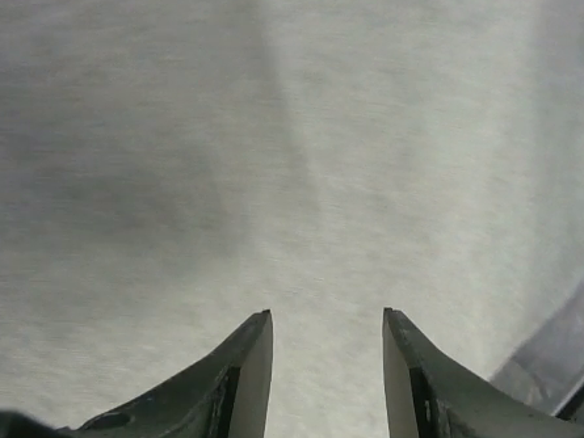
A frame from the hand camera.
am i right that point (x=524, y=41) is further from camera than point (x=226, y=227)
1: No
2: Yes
2

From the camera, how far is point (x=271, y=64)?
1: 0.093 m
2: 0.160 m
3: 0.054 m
2

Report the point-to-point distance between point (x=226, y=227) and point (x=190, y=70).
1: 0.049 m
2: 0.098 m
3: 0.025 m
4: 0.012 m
1

